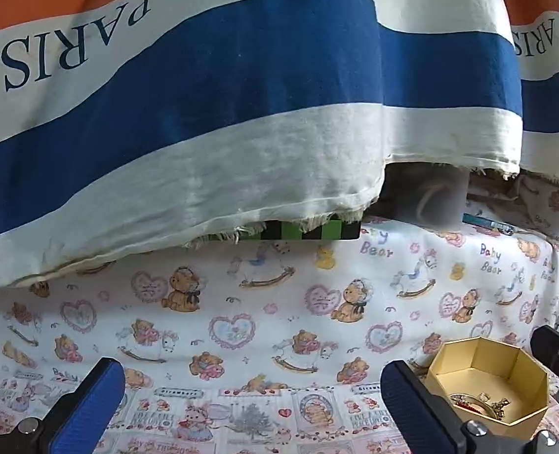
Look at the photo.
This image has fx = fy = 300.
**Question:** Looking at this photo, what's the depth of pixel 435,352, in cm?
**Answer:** Approximately 25.5 centimeters.

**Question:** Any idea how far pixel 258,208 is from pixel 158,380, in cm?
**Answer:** Straight line: 19.0 centimeters.

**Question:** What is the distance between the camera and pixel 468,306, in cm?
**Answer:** It's roughly 25.0 centimeters from the lens.

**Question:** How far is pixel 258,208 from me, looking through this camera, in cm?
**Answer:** Close to 12.9 centimeters.

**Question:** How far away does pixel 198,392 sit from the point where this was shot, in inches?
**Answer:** 8.7 inches from the camera.

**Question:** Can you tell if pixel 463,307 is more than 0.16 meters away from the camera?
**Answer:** yes

